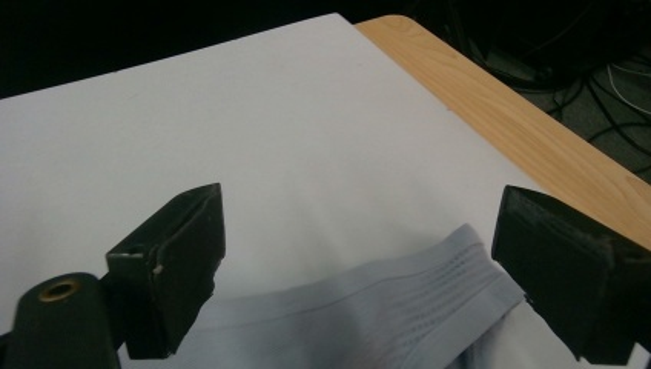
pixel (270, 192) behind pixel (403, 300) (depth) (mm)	85
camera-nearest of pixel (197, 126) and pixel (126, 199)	pixel (126, 199)
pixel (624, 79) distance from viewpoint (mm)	1332
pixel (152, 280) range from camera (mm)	59
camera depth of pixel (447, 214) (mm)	223
